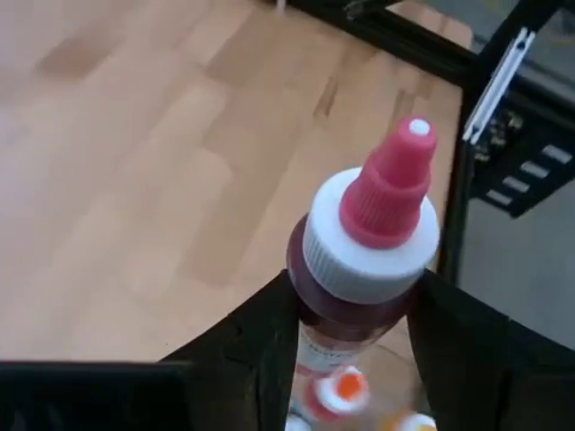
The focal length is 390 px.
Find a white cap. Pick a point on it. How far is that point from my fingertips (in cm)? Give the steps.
Where the fingertips would meet: pixel (341, 287), depth ≈ 11.0 cm
White cap: pixel (343, 394), depth ≈ 22.5 cm
Ahead = object depth − fingertip depth = 22.5 − 11.0 = 11.5 cm
Right of the fingertips ≈ 1.2 cm
Down from the fingertips ≈ 8.3 cm
Total distance = √(ahead² + right² + down²) = √(11.5² + 1.2² + 8.3²) = 14.2 cm
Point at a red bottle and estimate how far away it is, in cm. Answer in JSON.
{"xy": [364, 238], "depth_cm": 7.9}
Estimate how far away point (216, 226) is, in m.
0.37
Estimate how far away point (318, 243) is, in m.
0.08
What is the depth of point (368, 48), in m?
0.58
